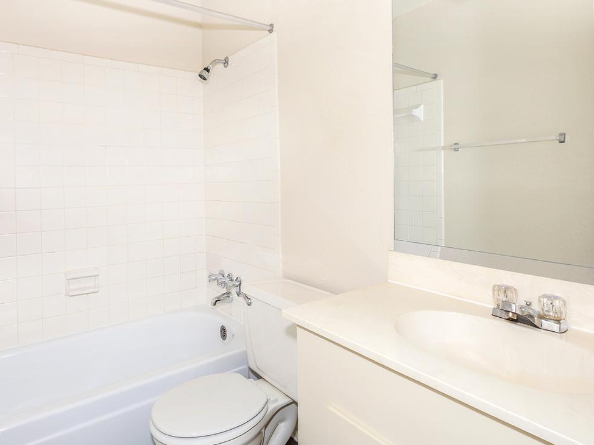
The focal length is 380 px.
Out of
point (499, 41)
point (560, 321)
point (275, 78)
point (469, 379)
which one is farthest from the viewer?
point (275, 78)

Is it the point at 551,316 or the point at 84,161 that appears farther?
the point at 84,161

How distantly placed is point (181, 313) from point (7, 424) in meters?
1.15

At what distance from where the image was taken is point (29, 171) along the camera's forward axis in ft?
6.80

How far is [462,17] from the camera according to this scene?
1.21 metres

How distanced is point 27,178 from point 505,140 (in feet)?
7.44

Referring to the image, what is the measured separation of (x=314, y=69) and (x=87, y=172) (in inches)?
58.2

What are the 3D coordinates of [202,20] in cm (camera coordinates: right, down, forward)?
(-64, -136, 258)

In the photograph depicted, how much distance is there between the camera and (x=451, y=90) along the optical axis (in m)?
1.24

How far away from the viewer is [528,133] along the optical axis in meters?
1.03

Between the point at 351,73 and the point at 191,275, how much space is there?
175cm

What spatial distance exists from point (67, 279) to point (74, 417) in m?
0.97

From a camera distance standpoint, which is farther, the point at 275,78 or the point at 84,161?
the point at 84,161

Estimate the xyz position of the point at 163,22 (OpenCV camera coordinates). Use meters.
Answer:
(-0.86, -1.29, 2.47)

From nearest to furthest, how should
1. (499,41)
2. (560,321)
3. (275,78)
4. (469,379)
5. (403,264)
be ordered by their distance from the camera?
1. (469,379)
2. (560,321)
3. (499,41)
4. (403,264)
5. (275,78)

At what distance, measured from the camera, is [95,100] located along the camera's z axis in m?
2.26

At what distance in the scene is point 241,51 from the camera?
217 cm

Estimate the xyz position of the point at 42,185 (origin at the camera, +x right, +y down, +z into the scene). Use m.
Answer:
(-1.40, -0.20, 2.11)

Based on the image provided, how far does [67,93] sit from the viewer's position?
2.17 metres

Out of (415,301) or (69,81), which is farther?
(69,81)

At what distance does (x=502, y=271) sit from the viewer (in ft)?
3.52

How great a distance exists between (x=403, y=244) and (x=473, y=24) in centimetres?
73

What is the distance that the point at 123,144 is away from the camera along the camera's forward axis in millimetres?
2363
